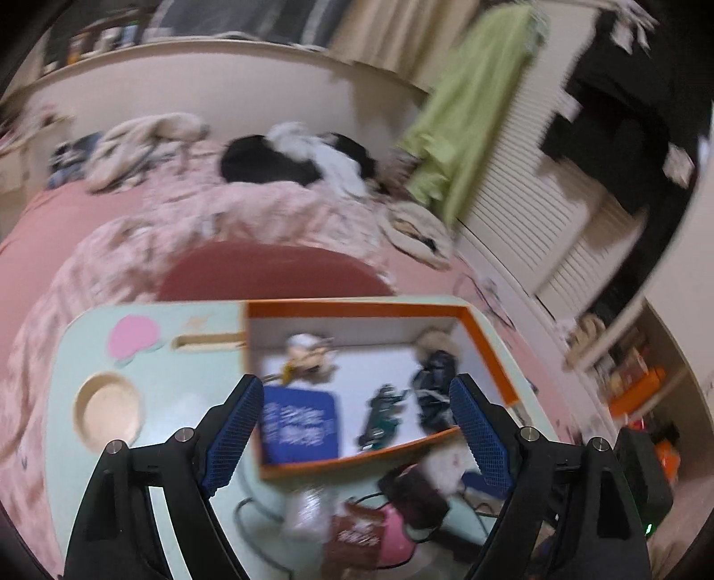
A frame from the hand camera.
The distance between the lens and the blue pack @ 297,424 is 18.7 centimetres.
The estimated depth of the brown card pack @ 357,536 from the camera is 14.3 centimetres.
Between the point at 179,253 and the point at 498,263, the greater distance from the camera belongs to the point at 498,263.
Comparing the point at 347,164 with the point at 575,263, the nearer to the camera is the point at 575,263.
Measured point to point, the blue pack @ 297,424 and the brown card pack @ 357,536 are 9.7 centimetres apart.
The vector from the point at 465,530 to the point at 327,113 has a length of 142.7 centimetres.
The distance from the camera to the point at 327,113 exceeds that to the point at 465,530 by 88.5 centimetres.
The point at 498,263 and the point at 443,214 are 28.0 centimetres apart.
